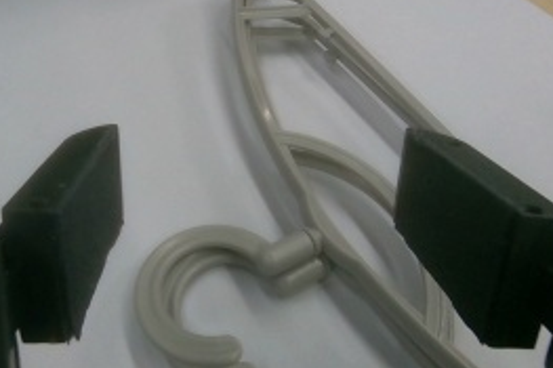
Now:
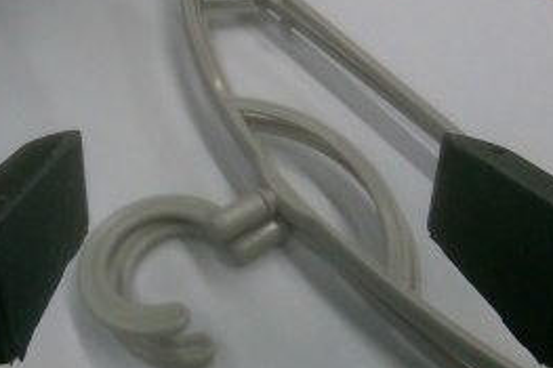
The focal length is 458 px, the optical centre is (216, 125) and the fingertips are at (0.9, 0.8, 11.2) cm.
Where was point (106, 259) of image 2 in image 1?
[160, 285]
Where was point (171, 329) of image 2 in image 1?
[223, 361]
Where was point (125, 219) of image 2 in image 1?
[177, 246]
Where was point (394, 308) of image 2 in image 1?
[424, 350]
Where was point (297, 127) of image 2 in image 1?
[342, 165]
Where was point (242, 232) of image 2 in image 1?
[289, 269]
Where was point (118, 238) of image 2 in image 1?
[171, 264]
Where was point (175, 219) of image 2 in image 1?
[224, 249]
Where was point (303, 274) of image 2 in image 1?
[341, 311]
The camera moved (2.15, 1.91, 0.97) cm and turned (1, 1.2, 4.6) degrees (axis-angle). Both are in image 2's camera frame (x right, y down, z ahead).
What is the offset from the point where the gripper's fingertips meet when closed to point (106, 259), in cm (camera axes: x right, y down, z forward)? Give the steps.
In image 1: (160, 285)
Lens distortion: small
Corrected for the turn = (160, 285) rotated by (-1, -1.2, -4.6) degrees = (163, 299)
Shift in x = 163 - 106 = 57 px
Pixels from centre = 163 - 216 = -53 px
Depth = (focal length * move right - pixels from centre * move ahead) / shift = (458 * 2.15 - (-53) * 0.97) / 57 = (984.7 - (-51.41)) / 57 = 1036.11 / 57 = 18.2 cm
Right of the camera = (x - centre x) * depth / focal length = (106 - 216) * 18.2 / 458 = -4.4 cm
Down from the camera = (y - centre y) * depth / focal length = (259 - 125) * 18.2 / 458 = 5.3 cm
Offset = (right, down, depth) - fingertips = (-4.4, 5.3, 18.2) - (0.9, 0.8, 11.2) = (-5.3, 4.5, 7.0) cm
Between the fingers? no
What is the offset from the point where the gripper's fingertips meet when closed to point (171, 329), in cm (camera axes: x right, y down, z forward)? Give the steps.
In image 1: (223, 361)
Lens distortion: small
Corrected for the turn = (223, 361) rotated by (-1, -1.2, -4.6) degrees = (233, 370)
Shift in x = 233 - 171 = 62 px
Pixels from centre = 233 - 216 = 17 px
Depth = (focal length * move right - pixels from centre * move ahead) / shift = (458 * 2.15 - 17 * 0.97) / 62 = (984.7 - 16.49) / 62 = 968.21 / 62 = 15.6 cm
Right of the camera = (x - centre x) * depth / focal length = (171 - 216) * 15.6 / 458 = -1.5 cm
Down from the camera = (y - centre y) * depth / focal length = (329 - 125) * 15.6 / 458 = 6.9 cm
Offset = (right, down, depth) - fingertips = (-1.5, 6.9, 15.6) - (0.9, 0.8, 11.2) = (-2.4, 6.1, 4.4) cm
Between the fingers? no
